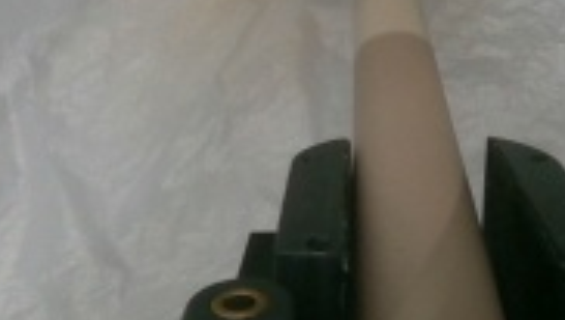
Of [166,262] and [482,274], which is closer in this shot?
[482,274]

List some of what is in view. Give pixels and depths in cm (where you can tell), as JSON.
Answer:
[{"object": "spoon handle", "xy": [414, 253], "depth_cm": 8.7}, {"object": "crumpled clear plastic bag", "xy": [48, 97]}]

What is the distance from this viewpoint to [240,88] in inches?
8.27

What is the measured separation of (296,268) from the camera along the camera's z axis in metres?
0.075

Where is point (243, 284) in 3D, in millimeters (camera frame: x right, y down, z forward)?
(-4, 14, 75)

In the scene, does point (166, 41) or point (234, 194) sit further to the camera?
point (166, 41)

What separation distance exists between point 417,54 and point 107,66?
11.6cm

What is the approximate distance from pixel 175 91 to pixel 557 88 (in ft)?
0.385

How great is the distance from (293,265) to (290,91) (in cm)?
13.7

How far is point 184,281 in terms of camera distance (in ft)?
0.603

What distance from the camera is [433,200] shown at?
9.4cm

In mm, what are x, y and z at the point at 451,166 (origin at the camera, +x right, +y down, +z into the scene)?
(27, 1, 104)

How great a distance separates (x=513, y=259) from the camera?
8.7 cm

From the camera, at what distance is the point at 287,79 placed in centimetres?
21.0

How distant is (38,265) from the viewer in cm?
19.0

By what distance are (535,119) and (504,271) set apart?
117 millimetres

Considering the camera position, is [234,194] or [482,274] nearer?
[482,274]

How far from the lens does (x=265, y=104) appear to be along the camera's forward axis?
207 mm
